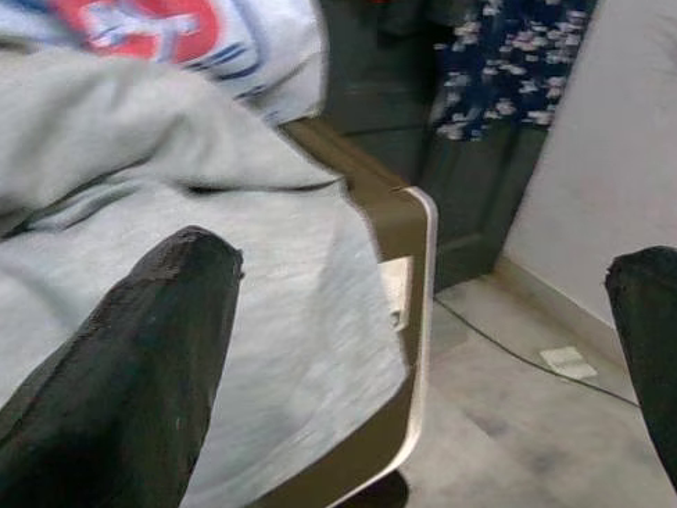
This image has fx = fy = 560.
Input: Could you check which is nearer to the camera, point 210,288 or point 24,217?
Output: Should be point 210,288.
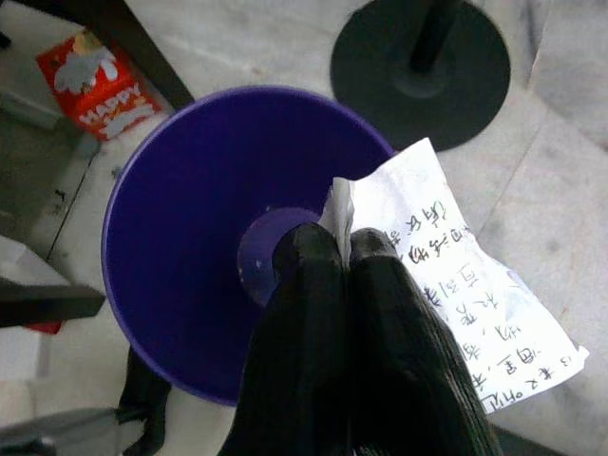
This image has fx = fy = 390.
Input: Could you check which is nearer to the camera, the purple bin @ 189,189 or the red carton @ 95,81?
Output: Should be the purple bin.
